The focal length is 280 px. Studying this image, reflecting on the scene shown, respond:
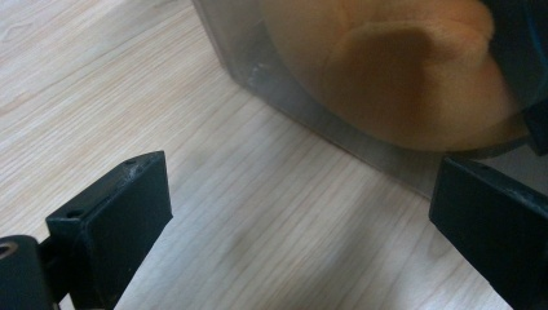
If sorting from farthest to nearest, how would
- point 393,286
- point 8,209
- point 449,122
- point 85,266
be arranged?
point 8,209 > point 393,286 > point 449,122 > point 85,266

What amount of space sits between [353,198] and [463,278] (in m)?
0.06

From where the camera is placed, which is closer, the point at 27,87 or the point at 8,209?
the point at 8,209

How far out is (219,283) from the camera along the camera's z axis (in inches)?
4.81

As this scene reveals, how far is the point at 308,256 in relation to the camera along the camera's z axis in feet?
0.41

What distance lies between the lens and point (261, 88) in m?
0.15

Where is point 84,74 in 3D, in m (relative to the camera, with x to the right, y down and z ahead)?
(-0.119, -0.051, 0.175)

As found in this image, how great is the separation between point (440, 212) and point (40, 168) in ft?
0.62

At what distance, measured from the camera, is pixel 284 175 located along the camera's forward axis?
0.14 meters

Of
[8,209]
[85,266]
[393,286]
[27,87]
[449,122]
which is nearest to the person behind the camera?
[85,266]

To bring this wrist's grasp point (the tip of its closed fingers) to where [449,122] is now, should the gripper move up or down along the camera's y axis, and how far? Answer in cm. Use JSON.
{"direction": "up", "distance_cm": 1.8}

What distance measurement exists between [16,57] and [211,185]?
0.17 meters

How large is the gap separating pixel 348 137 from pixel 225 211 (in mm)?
69

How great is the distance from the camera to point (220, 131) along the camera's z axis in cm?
15.3

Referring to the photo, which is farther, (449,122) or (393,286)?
(393,286)

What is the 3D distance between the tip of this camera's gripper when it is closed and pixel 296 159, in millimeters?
31

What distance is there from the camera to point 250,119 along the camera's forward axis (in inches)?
6.12

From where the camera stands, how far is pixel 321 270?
0.12 m

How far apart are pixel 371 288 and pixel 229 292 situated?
61mm

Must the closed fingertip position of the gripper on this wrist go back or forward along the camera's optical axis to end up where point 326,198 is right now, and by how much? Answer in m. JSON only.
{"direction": "forward", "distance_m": 0.022}

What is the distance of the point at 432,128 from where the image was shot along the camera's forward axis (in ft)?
0.29

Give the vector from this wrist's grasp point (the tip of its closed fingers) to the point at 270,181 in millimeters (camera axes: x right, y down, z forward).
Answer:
(-11, 6, 27)

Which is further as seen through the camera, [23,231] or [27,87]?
[27,87]

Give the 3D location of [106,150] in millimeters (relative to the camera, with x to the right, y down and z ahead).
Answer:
(-91, -3, 152)

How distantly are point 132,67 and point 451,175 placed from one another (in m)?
0.18

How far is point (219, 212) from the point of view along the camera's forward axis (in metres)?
0.14

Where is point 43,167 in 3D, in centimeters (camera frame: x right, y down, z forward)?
(-12.4, 0.6, 15.0)
